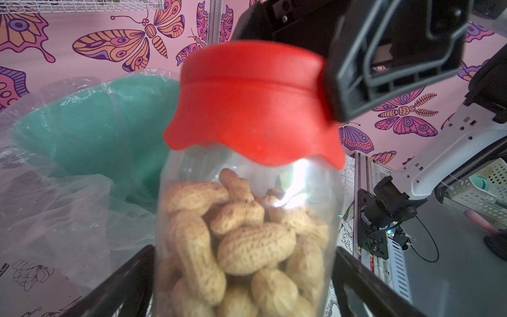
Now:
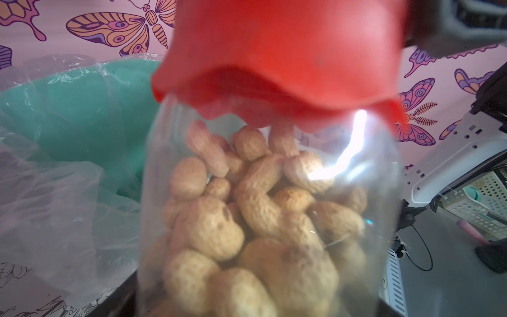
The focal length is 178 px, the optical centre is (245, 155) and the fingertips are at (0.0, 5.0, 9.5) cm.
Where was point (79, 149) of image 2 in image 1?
[91, 161]
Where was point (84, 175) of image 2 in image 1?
[97, 187]
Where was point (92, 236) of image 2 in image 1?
[106, 239]
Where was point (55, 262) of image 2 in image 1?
[76, 262]
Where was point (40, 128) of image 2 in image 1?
[55, 146]
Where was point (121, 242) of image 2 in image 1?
[130, 243]
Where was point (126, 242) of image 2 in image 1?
[134, 243]
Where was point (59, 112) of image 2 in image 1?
[71, 130]
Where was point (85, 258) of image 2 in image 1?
[101, 258]
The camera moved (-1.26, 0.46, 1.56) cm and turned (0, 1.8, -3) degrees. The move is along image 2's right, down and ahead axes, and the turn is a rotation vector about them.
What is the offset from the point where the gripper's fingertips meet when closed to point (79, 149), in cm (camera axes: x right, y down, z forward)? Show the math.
Same point in image 1: (91, 161)
Lens distortion: small
Without the rotation = (91, 161) rotated by (0, -1.8, 3) degrees = (81, 153)
Disparity in y = 153 - 149 = 4 px, too small to triangulate
Depth by eye: about 23.4 cm
Right of the camera: about -21.7 cm
Down from the camera: about -0.7 cm
From the fingertips = (right, down, depth) - fingertips = (-21.7, -0.7, 23.4) - (0.0, 5.0, 9.5) = (-21.7, -5.7, 13.9) cm
Between the fingers? no
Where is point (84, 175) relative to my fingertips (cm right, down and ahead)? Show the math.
Same point in image 1: (97, 187)
Lens distortion: small
Without the rotation = (97, 187) rotated by (0, -1.8, 3) degrees = (86, 180)
Disparity in y = 180 - 175 = 5 px, too small to triangulate
Depth by eye: about 12.5 cm
Right of the camera = (x - centre x) * depth / focal length = (84 - 245) * 12.5 / 178 = -11.3 cm
Down from the camera = (y - centre y) * depth / focal length = (175 - 155) * 12.5 / 178 = 1.4 cm
From the fingertips = (right, down, depth) - fingertips = (-11.3, 1.4, 12.5) - (0.0, 5.0, 9.5) = (-11.3, -3.6, 3.0) cm
Between the fingers? no
